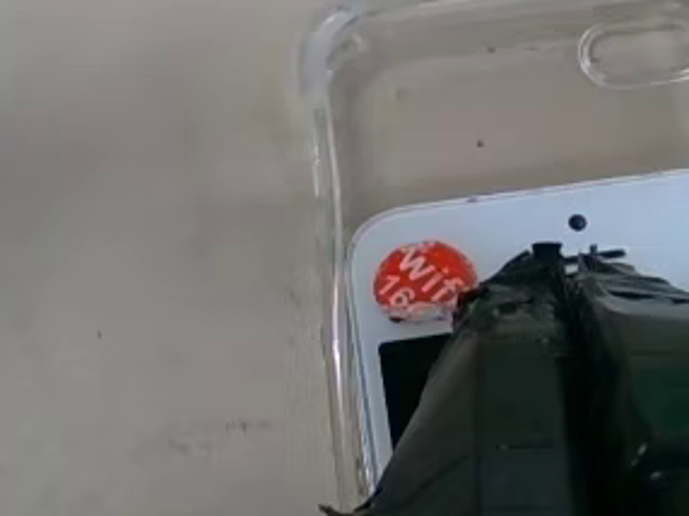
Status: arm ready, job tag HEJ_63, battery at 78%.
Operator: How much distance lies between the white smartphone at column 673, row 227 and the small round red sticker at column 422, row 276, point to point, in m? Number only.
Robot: 0.029
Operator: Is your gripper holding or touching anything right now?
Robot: The dark gripper is over the white device and may be touching it, but I can't tell whether it is holding it.
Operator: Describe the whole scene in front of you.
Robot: A white phone-like device with a round red sticker in its corner lies over a clear plastic case on a pale, slightly marked surface. A dark, shiny gripper reaches in from the bottom right and covers part of the device.
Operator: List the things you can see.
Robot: I can see a clear plastic case, a white phone-like device, a round sticker, a dark gripper and a pale surface.
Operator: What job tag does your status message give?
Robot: The job tag is HEJ_63.
